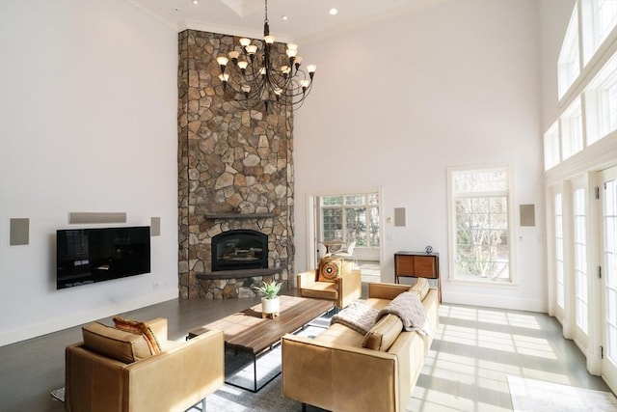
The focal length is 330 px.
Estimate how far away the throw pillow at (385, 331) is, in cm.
236.7
